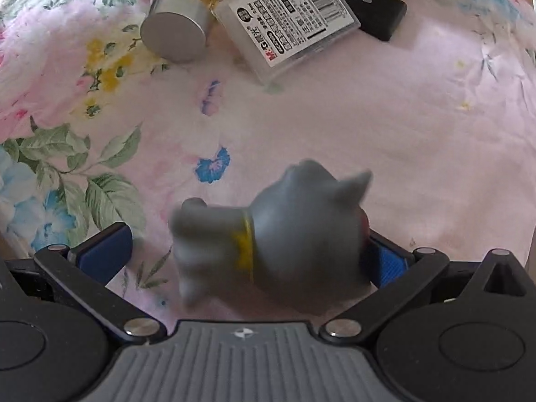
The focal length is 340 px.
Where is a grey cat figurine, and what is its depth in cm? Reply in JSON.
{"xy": [299, 239], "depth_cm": 10.8}
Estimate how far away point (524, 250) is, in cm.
14.2
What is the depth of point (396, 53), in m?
0.210
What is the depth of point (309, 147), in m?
0.175
